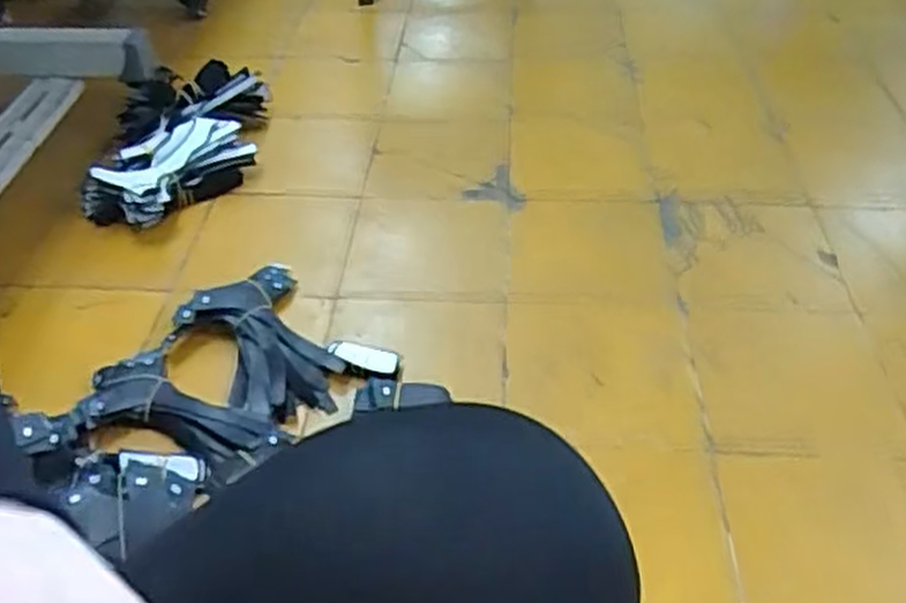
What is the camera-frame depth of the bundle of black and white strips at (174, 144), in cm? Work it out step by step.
Edge pixels: (80, 186), (270, 99)
Actual span across the view ≈ 28.8 cm
Span in the image = √((270 − 80)² + (186 − 99)²) = 209 px
Focal length ≈ 860 px
Depth = focal length × actual span / span in the image = 860 × 28.8 / 209 = 118.5 cm
